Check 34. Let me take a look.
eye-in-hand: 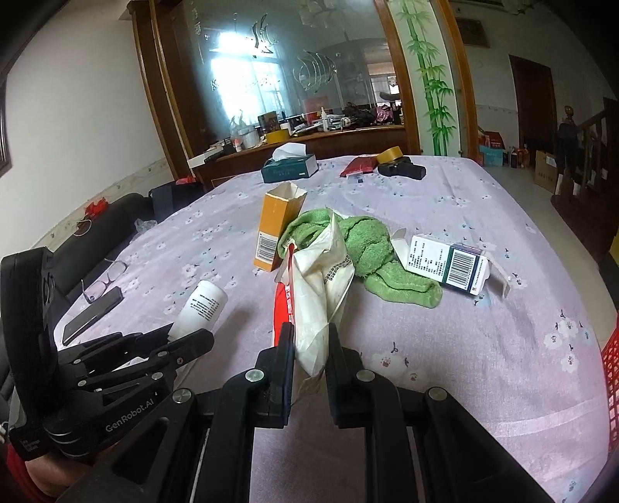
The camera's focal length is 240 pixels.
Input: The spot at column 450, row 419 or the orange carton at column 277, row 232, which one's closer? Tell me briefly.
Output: The spot at column 450, row 419.
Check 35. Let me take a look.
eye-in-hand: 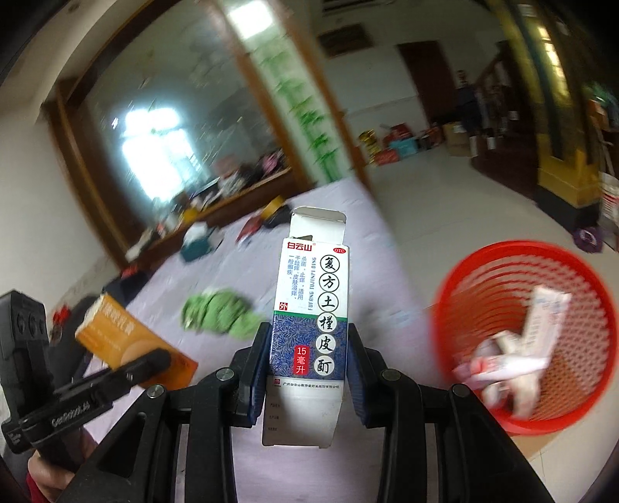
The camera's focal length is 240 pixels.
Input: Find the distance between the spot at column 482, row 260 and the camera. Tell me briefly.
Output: Maybe 0.206 m.
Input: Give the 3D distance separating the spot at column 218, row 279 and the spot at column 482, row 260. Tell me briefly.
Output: roughly 0.519 m
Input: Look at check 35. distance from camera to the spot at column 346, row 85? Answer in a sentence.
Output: I'd estimate 3.256 m.
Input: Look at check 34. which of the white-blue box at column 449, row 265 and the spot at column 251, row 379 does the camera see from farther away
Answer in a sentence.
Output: It's the white-blue box at column 449, row 265.
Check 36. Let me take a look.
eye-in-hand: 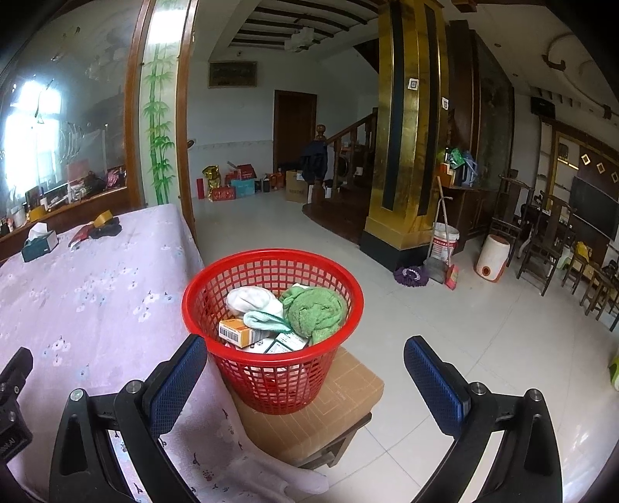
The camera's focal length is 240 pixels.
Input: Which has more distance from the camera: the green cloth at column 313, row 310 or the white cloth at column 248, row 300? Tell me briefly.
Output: The white cloth, by depth.
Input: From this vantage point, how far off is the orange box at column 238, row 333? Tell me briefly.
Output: Around 0.284 m.
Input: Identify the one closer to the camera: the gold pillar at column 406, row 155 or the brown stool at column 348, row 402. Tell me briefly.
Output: Going with the brown stool.
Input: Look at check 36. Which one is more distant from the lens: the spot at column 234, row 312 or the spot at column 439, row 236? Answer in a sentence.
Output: The spot at column 439, row 236 sits farther back.
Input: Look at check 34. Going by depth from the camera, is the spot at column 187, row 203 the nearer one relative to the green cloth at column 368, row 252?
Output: nope
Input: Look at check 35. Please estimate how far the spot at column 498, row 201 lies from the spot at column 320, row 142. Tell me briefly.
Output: Close to 1.684 m.
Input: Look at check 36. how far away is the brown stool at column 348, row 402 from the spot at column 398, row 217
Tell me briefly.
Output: Around 1.692 m.
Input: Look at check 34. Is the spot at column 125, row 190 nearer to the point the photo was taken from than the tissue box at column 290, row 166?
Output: nope
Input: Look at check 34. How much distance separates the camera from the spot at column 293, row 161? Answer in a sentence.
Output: That's 0.606 m.
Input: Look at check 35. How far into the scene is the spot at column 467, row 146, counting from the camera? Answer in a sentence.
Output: It's roughly 2.314 m from the lens.
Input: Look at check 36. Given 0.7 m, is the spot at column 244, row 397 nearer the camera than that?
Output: yep
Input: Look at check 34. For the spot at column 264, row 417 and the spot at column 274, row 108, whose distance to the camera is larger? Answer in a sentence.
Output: It's the spot at column 274, row 108.
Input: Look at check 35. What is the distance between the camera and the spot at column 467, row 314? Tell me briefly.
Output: Roughly 0.204 m from the viewpoint.
